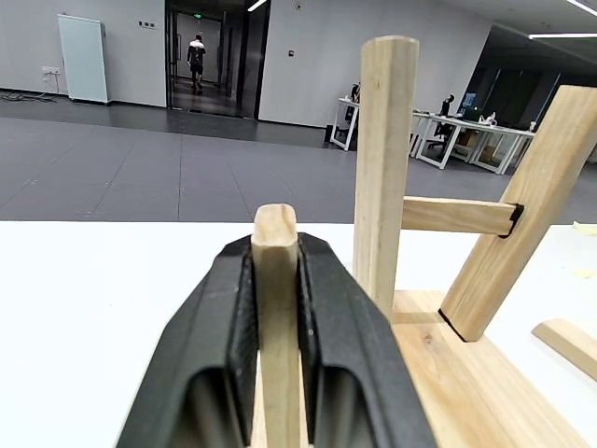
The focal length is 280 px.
How far is the surface at column 376, row 260 located from the surface at column 92, row 307?
Answer: 24.7 centimeters.
depth from camera for the surface at column 92, row 307
Answer: 25.1 centimeters.
Report the depth value at the surface at column 276, row 402.
Answer: 9.7 centimeters.
Tell me by how much the surface at column 441, row 329 is farther from the camera than the surface at column 376, row 260.
Answer: 6.9 centimeters.
How far apart, point to point, are the surface at column 528, row 318 and the surface at column 276, row 402?
Answer: 38.0 centimeters.
